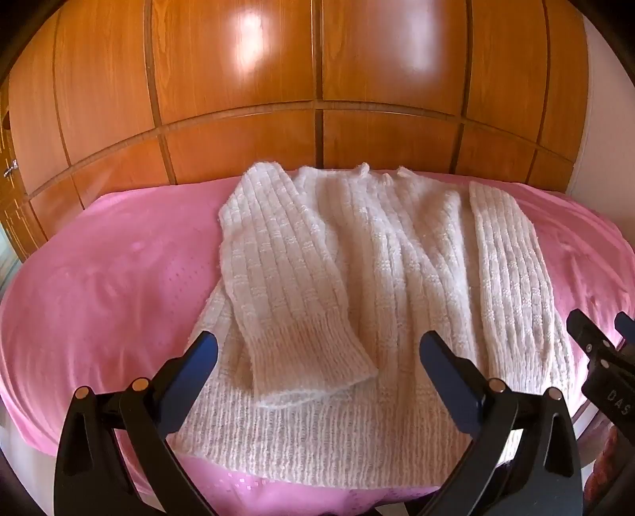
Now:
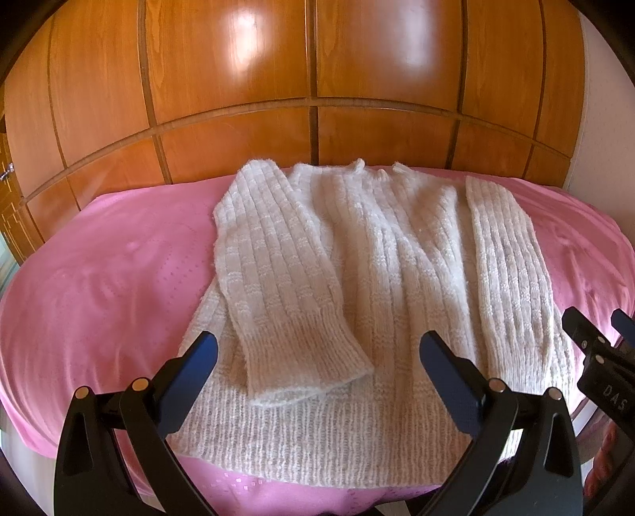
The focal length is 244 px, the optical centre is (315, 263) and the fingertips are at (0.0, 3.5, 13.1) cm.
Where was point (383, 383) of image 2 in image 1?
[386, 386]
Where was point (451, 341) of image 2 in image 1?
[453, 346]
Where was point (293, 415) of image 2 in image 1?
[297, 416]
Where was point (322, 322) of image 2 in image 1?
[327, 325]
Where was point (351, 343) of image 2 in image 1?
[355, 347]
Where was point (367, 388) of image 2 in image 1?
[371, 391]
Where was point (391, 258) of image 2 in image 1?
[395, 263]
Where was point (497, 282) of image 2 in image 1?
[499, 288]
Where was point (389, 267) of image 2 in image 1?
[393, 272]
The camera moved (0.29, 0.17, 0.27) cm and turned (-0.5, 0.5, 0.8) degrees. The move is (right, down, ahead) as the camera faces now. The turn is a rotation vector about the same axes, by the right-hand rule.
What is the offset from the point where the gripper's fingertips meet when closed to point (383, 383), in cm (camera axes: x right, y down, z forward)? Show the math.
In image 1: (386, 386)
Lens distortion: too large to triangulate
Estimated depth ≈ 14.1 cm
Right of the camera ≈ 4.4 cm
Down from the camera ≈ 7.9 cm
From the fingertips = (right, down, depth) - fingertips = (4.4, 7.9, 14.1) - (0.0, 3.5, 13.1) = (4.4, 4.4, 1.0) cm
Between the fingers? no
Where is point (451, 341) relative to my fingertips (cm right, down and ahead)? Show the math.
In image 1: (453, 346)
Lens distortion: too large to triangulate
Estimated depth ≈ 14.5 cm
Right of the camera ≈ 9.4 cm
Down from the camera ≈ 5.5 cm
From the fingertips = (right, down, depth) - fingertips = (9.4, 5.5, 14.5) - (0.0, 3.5, 13.1) = (9.4, 2.0, 1.4) cm
Between the fingers? no
